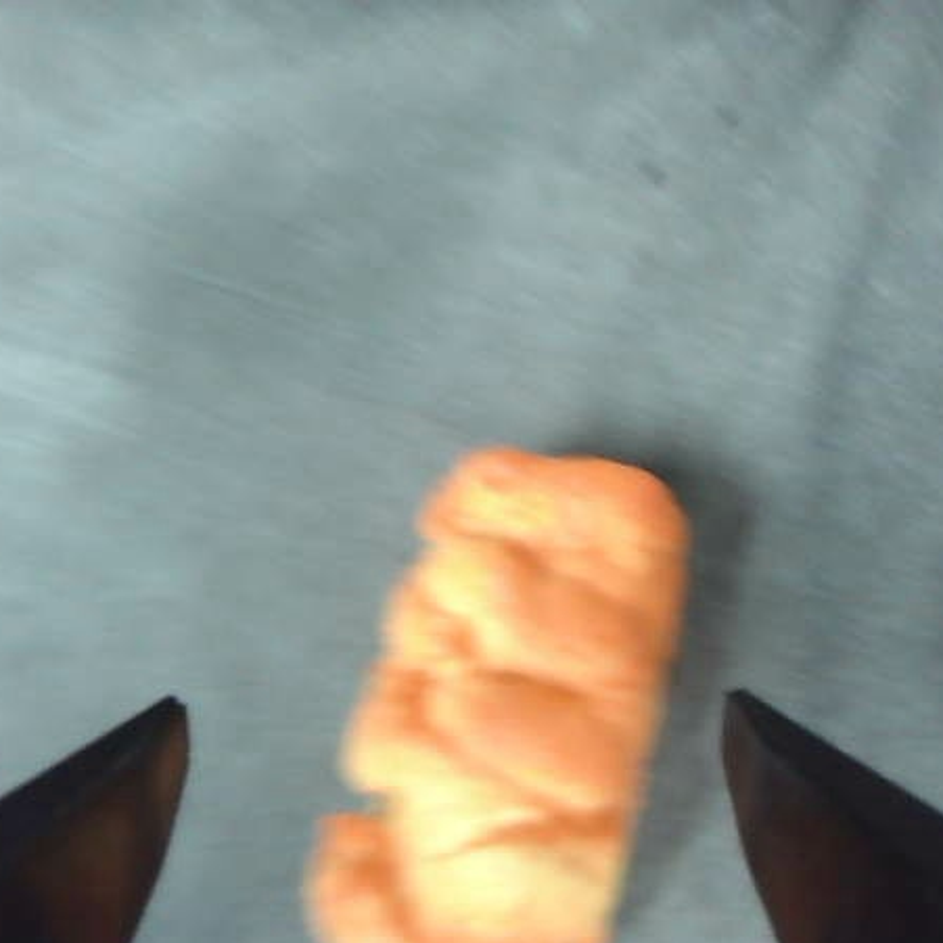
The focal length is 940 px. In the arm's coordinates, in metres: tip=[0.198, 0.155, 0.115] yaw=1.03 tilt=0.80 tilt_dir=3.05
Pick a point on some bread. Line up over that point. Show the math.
Bread: pixel (511, 720)
Spot straight below the gripper: (570, 753)
Error right in the image ≈ -0.010 m
Error up in the image ≈ 0.005 m
Image right, in the arm's axes = (cos(yaw), sin(yaw)) = (cos(1.03), sin(1.03)) = (0.515, 0.857)
Image up, in the arm's axes = (-sin(yaw), cos(yaw)) = (-0.857, 0.515)
Move = error right × image right + error up × image up = -0.010 × (0.515, 0.857) + 0.005 × (-0.857, 0.515) = (-0.009, -0.006) m
New position = tip + move = (0.198, 0.155) + (-0.009, -0.006) = (0.189, 0.149) m
Length of the move = √((-0.009)² + (-0.006)²) = 0.011 m
Lined up already (within 0.02 m)? 0.011 < 0.02, so yes
